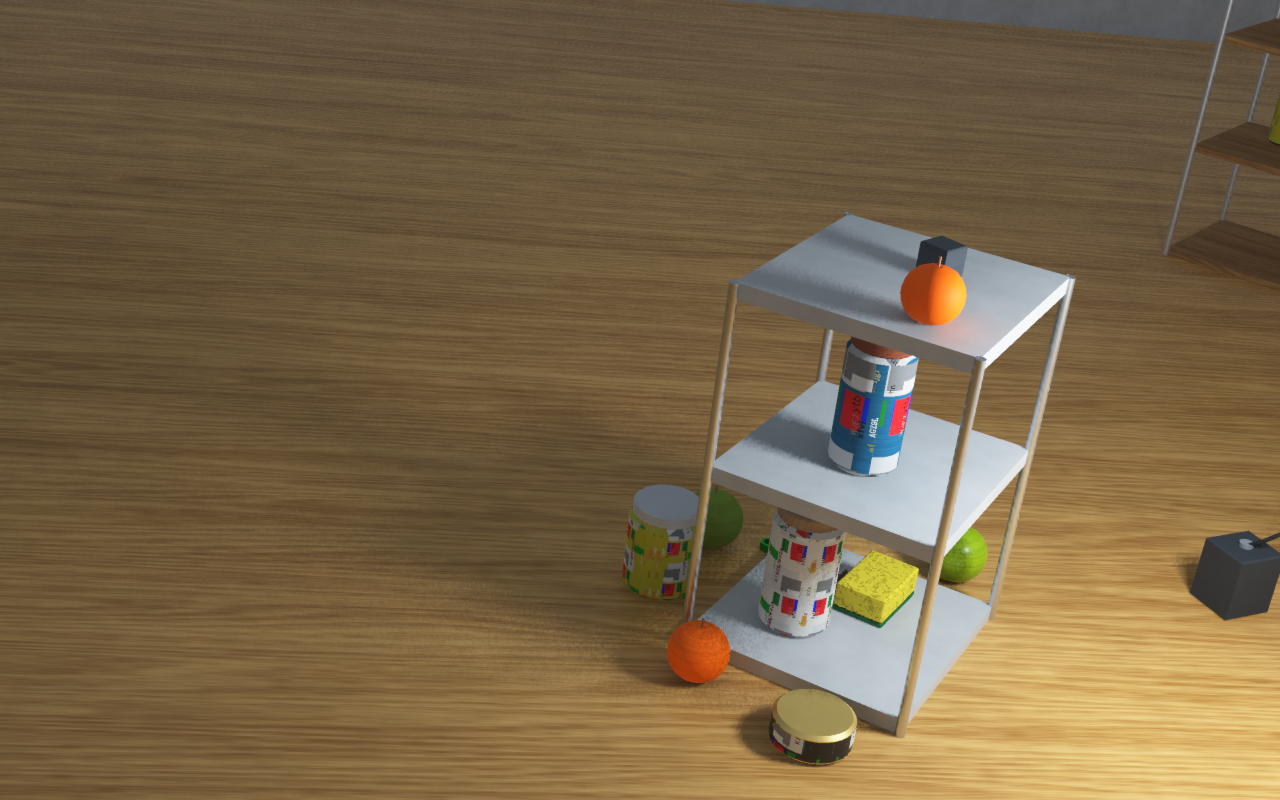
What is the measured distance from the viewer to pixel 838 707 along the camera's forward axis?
165.6 cm

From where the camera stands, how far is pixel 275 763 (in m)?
1.543

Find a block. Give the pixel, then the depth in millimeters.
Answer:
(944, 248), 1654 millimeters

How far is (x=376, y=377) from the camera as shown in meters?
2.294

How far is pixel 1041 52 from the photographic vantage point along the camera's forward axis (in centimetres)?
453.1

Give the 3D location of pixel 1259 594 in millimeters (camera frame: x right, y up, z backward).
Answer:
(730, -229, -1956)

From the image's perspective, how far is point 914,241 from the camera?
1765 millimetres

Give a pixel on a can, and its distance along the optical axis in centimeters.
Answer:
[812, 726], 162.4 centimeters

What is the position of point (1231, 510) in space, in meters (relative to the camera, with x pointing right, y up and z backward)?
(0.787, -0.147, -2.208)

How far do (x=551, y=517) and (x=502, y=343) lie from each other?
19.75 inches

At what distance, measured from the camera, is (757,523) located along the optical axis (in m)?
2.042

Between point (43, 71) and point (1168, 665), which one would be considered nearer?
point (1168, 665)

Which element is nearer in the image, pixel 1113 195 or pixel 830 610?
pixel 830 610

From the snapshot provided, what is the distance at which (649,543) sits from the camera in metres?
1.827

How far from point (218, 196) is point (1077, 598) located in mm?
1644

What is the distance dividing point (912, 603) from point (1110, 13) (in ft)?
11.171

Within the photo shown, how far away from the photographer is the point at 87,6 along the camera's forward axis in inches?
153.58

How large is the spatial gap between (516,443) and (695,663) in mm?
558

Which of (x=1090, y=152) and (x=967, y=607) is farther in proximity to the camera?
(x=1090, y=152)
